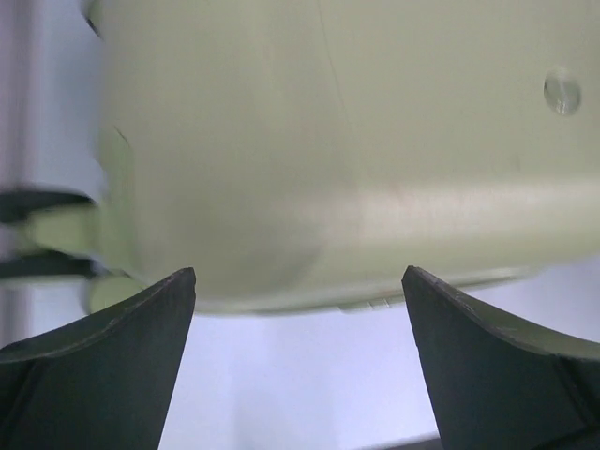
nearest pick (point [77, 293], point [509, 413]) = point [509, 413]
point [77, 293] to point [407, 138] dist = 344mm
point [405, 16] camera depth = 224mm
Euclidean point [193, 232]–point [405, 16] = 183mm
sensor-to-point [275, 379] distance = 381mm
point [249, 169] camera depth = 198mm
